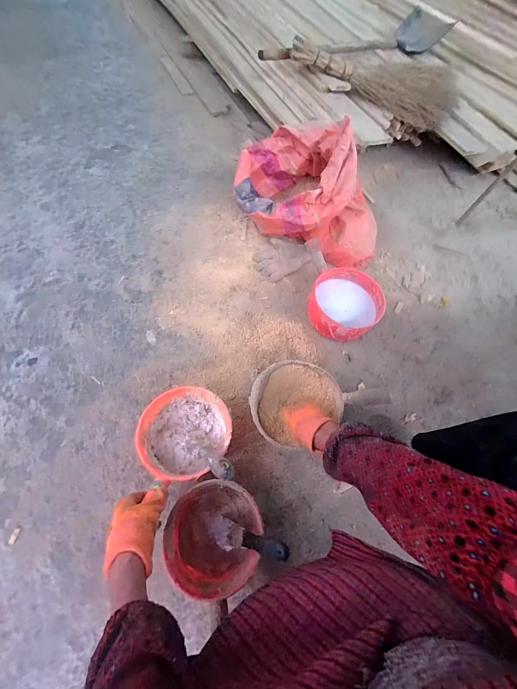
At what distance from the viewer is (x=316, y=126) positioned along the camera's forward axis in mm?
870

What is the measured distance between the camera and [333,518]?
61.1cm

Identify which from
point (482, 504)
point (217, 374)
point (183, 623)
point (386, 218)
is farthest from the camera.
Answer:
point (386, 218)

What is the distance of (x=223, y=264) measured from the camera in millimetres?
940

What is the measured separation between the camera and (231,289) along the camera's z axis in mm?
888

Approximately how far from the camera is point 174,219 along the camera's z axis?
1029 mm

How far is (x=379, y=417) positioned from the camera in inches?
27.79

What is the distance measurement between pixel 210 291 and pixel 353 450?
644 mm

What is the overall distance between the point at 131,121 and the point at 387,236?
1378 mm

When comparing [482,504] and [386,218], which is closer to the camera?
[482,504]

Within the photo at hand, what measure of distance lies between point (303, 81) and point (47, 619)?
6.022 ft

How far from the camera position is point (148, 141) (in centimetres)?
126.4

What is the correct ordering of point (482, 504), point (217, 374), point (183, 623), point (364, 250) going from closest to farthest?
1. point (482, 504)
2. point (183, 623)
3. point (217, 374)
4. point (364, 250)

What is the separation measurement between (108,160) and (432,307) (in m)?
1.453

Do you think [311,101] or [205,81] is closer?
[311,101]

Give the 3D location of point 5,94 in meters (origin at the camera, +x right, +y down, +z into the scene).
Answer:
(-1.343, -1.328, 1.440)

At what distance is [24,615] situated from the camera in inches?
20.11

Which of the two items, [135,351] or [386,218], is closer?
[135,351]

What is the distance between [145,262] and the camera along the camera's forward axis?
93.3 centimetres

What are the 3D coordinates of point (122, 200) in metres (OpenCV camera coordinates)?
(-0.538, -0.572, 1.076)

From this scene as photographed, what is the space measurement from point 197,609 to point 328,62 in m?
1.785

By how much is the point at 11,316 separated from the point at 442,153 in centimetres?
195.7

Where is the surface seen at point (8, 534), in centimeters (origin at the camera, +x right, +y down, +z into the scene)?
(-51.7, 39.3, 56.0)
